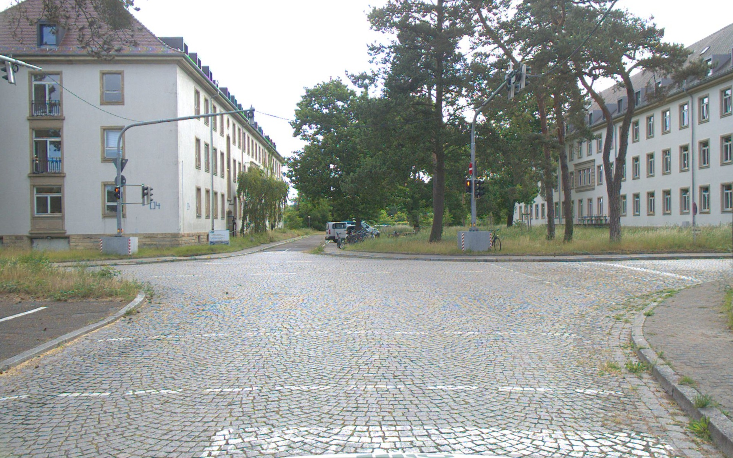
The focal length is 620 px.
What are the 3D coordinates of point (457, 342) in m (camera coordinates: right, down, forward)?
(1.11, 1.46, 8.04)

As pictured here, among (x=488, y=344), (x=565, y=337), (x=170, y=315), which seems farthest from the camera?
(x=170, y=315)

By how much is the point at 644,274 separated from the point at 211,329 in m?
13.7

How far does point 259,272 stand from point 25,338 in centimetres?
1130

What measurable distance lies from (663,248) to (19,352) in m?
27.3

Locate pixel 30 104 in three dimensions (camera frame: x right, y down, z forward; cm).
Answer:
(-2207, -741, 3982)

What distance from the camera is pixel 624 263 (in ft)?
72.9

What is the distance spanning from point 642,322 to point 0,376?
8.44m

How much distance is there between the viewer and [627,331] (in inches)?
363

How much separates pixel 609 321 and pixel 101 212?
37.0m

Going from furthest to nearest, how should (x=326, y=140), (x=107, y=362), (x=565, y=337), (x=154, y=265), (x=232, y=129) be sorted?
(x=232, y=129) → (x=326, y=140) → (x=154, y=265) → (x=565, y=337) → (x=107, y=362)

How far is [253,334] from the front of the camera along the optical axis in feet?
28.7

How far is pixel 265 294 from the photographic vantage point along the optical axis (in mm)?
13590

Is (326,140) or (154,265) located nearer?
(154,265)

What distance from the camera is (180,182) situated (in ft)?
133

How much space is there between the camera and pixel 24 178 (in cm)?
3981

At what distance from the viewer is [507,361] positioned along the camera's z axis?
6.92 metres

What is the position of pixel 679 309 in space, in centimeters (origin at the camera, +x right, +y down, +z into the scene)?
(531, 138, 1066)

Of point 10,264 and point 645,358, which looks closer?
point 645,358

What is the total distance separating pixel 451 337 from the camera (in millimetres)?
8289

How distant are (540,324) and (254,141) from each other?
6727 cm

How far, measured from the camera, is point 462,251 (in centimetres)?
2941

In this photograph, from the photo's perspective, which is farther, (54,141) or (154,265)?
(54,141)
